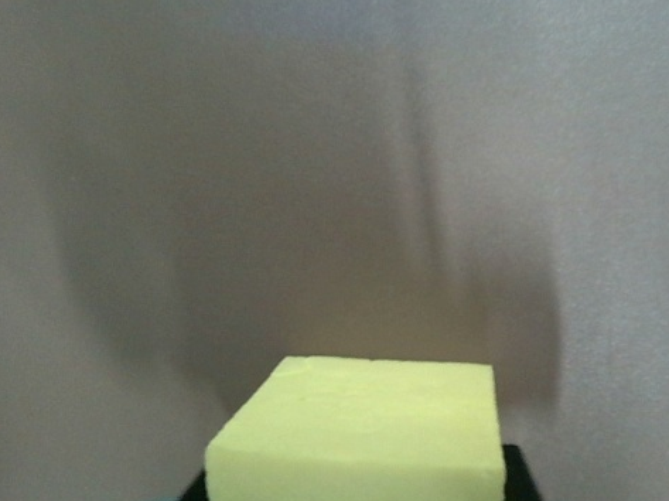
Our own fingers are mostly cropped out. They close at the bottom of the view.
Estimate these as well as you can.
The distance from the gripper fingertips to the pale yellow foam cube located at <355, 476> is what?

0.057 m

